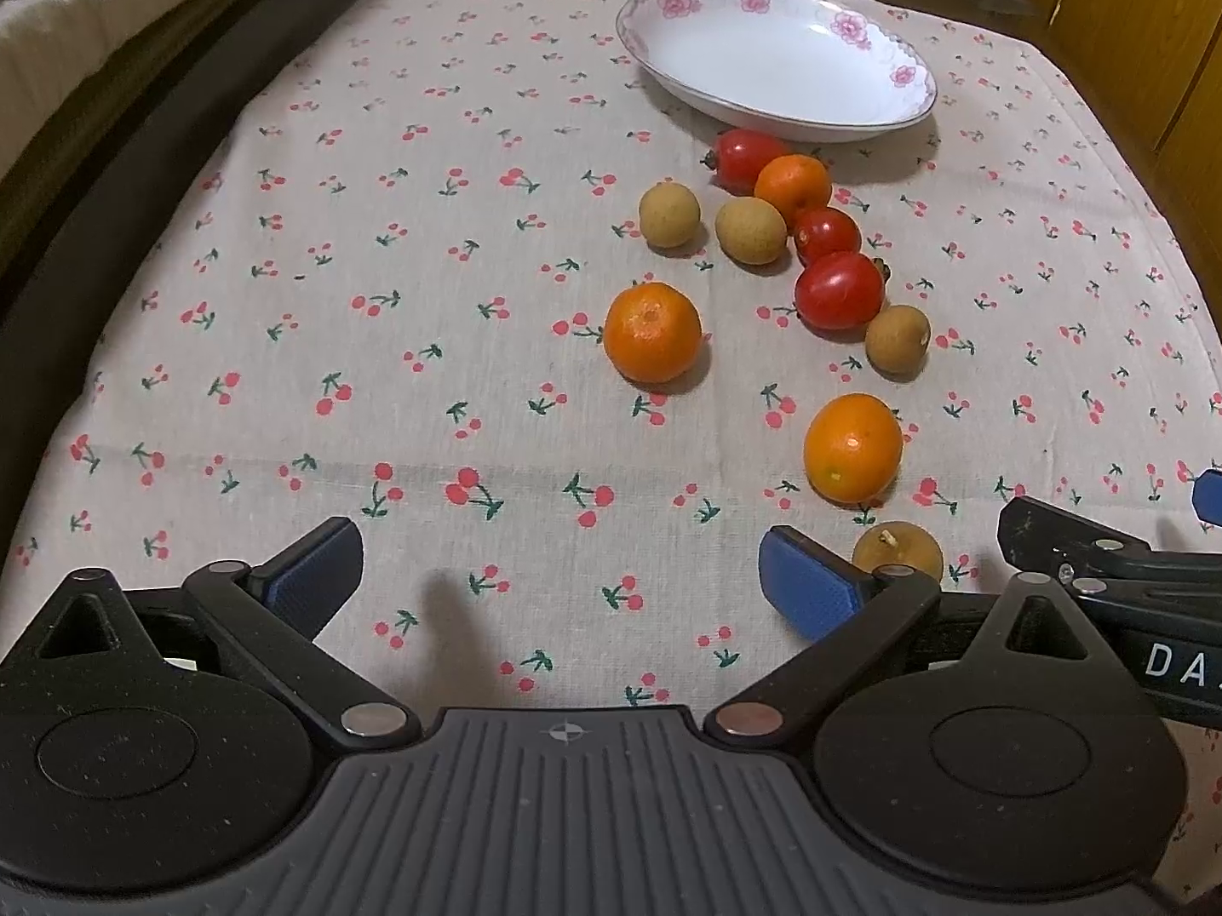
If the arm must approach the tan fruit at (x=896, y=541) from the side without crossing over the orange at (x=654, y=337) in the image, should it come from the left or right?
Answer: right
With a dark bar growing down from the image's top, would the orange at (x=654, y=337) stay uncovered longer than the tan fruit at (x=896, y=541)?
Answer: no
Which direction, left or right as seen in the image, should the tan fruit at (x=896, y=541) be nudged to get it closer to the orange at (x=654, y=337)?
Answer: left
